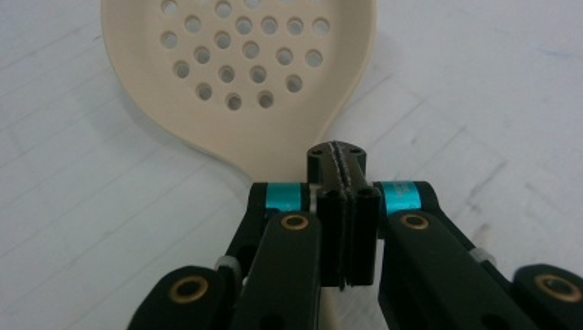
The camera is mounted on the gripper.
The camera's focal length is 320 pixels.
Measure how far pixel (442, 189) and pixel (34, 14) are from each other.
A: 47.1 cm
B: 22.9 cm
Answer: B
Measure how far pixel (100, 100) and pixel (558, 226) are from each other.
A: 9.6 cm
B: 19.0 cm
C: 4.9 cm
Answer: B
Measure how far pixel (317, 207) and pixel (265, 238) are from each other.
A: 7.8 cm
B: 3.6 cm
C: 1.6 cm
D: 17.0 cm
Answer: C
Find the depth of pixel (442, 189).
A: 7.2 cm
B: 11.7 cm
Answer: B
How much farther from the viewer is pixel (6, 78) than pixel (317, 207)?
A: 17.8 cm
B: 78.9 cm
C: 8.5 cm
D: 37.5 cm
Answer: C
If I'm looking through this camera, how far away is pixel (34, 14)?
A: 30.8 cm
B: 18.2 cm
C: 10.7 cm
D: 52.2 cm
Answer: B
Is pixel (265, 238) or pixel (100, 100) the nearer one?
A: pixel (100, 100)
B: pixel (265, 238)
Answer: B
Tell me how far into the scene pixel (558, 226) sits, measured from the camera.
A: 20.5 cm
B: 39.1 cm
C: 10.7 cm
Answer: C
